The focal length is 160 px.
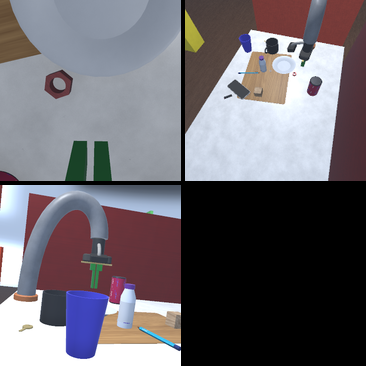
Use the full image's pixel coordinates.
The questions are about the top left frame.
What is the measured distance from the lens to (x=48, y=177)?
216mm

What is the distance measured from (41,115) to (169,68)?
152 millimetres

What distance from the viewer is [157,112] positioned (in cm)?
18.6

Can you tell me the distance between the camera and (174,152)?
0.651ft

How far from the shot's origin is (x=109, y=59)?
6.29 inches

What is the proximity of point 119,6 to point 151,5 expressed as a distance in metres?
0.03

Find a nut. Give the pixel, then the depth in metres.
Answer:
[54, 90], 0.176 metres

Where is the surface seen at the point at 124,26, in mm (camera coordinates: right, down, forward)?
(33, -62, 160)

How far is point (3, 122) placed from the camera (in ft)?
0.65

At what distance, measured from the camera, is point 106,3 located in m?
0.15

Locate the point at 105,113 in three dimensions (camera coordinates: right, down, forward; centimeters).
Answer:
(1.7, 2.7, 18.9)

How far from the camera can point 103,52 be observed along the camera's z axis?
0.528ft

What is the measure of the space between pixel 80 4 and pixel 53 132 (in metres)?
0.14

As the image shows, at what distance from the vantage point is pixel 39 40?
155mm

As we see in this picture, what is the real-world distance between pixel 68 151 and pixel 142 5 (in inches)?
7.12
